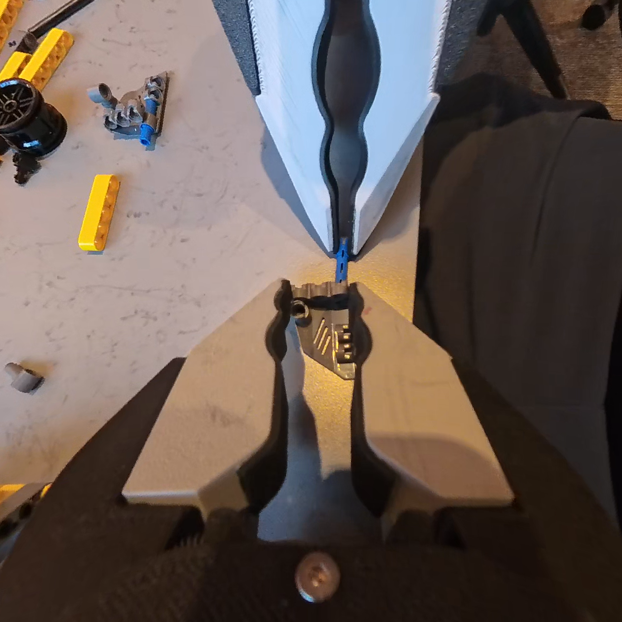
Depth comparison of pixel 512,52 and pixel 545,344: the farther is pixel 512,52.
Pixel 288,191 lies at roughly 176 mm from the camera.
The range from the camera to pixel 589,357 is 207 mm.
Pixel 356,270 and pixel 596,385 differ in depth, and the closer of them is pixel 356,270.
Seen from the camera, pixel 47,350 lies at a depth of 168 mm.
In the real scene, pixel 589,357 and pixel 512,52 are separated by 1132 mm, point to point.
